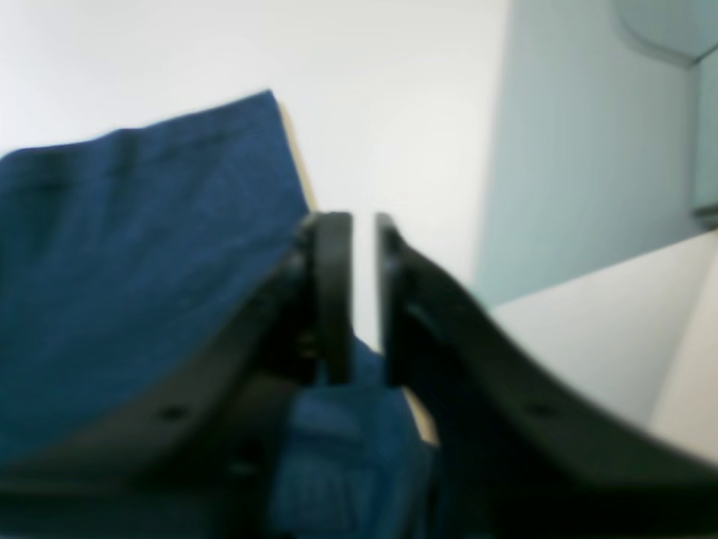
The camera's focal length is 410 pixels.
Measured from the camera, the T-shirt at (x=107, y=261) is 7.0 in away.
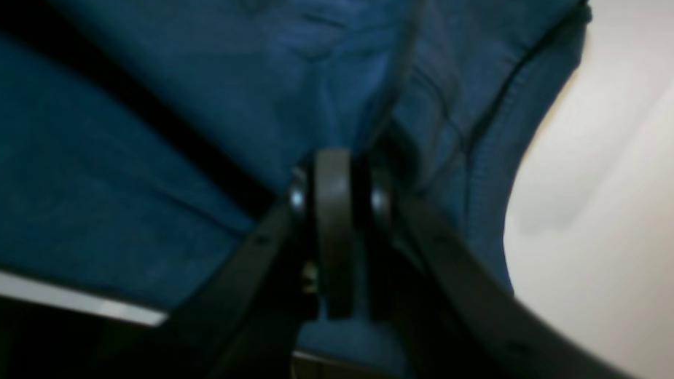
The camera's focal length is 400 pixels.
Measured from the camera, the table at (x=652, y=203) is 9.1 in away.
